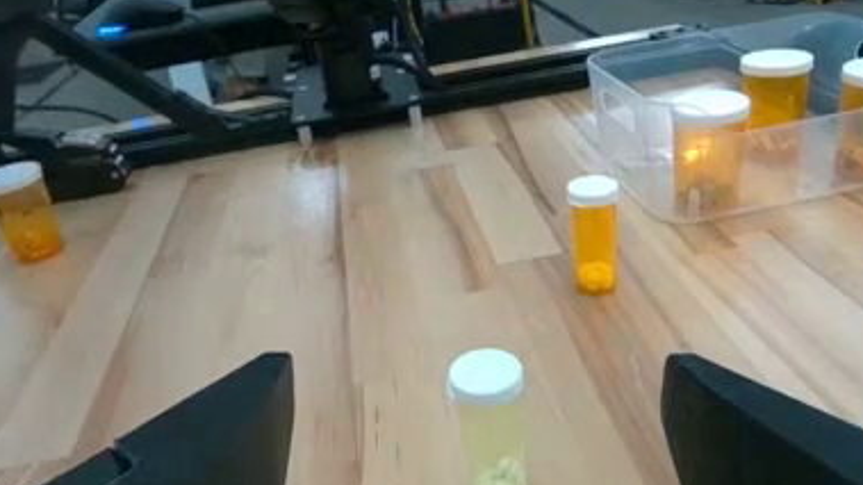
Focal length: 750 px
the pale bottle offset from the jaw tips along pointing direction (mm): 139
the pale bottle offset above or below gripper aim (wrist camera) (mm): 100 down
